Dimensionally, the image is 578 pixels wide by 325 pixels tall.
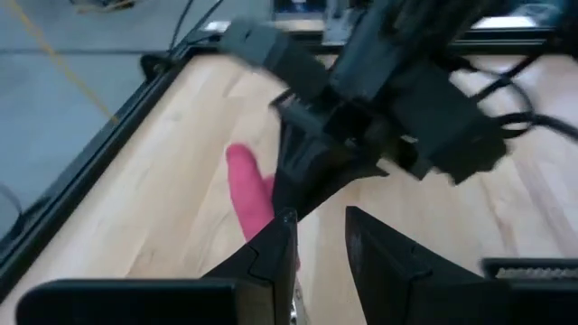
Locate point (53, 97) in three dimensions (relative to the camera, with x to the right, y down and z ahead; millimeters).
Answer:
(-1958, -558, 2383)

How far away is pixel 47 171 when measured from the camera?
5.782 ft

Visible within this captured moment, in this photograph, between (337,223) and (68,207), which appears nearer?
(337,223)

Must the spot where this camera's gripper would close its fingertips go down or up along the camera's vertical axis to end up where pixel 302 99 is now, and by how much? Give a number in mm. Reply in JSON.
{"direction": "up", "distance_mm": 50}

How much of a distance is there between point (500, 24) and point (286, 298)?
729 mm

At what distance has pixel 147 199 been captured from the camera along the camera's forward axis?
0.369 metres

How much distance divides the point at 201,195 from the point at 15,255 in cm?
19.8

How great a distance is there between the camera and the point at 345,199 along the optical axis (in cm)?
34.1

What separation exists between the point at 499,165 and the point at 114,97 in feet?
8.626

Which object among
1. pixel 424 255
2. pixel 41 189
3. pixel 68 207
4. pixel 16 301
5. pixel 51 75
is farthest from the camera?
pixel 51 75

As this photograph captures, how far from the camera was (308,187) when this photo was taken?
187 millimetres

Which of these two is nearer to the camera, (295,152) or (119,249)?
(295,152)

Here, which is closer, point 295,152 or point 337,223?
point 295,152

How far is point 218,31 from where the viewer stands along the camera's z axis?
0.665m

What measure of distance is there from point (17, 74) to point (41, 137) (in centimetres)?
128.2

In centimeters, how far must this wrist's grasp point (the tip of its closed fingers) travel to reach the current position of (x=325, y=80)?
6.7

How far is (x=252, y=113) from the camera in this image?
472 millimetres

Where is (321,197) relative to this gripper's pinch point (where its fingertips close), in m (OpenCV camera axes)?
(0.011, 0.003, 0.093)

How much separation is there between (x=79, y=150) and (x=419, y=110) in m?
2.257

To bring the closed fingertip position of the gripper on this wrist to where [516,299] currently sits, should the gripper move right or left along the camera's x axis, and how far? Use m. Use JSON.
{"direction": "right", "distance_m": 0.017}

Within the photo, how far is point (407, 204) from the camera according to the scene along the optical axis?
1.078ft

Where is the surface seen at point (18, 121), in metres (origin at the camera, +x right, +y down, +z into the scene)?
(-2.054, -0.333, 2.179)

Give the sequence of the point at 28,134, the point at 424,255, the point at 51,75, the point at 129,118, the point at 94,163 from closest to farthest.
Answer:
the point at 424,255, the point at 94,163, the point at 129,118, the point at 28,134, the point at 51,75

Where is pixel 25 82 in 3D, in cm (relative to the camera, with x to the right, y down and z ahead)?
(-238.2, -74.5, 259.6)

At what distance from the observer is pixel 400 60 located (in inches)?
6.16

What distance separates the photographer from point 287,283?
7.7cm

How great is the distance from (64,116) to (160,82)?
2.203 meters
